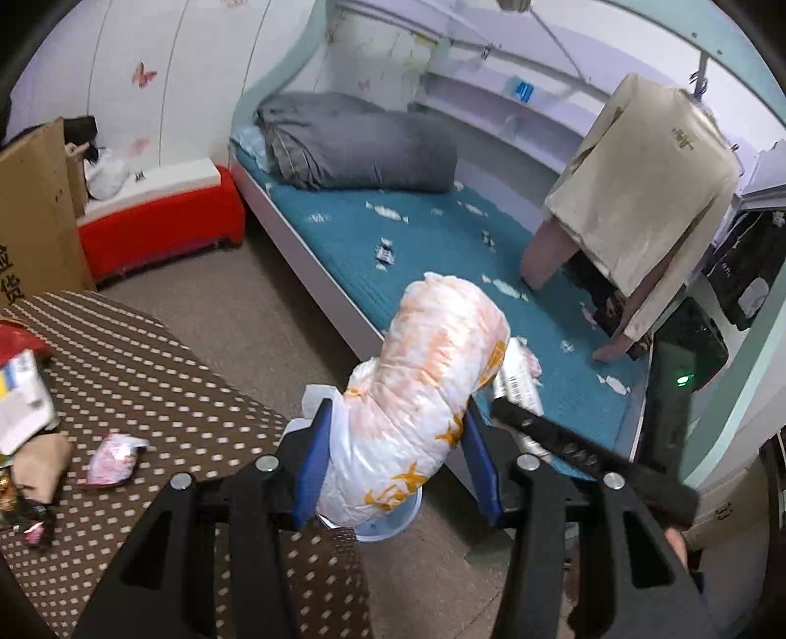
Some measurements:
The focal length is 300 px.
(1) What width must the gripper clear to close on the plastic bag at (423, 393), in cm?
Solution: about 4.8 cm
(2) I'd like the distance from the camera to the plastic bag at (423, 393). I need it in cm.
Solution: about 10.0 cm
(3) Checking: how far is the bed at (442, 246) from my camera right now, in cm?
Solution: about 102.6 cm
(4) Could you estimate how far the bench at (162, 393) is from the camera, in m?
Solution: about 0.162 m
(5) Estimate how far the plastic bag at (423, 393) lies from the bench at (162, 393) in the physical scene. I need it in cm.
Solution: about 18.5 cm
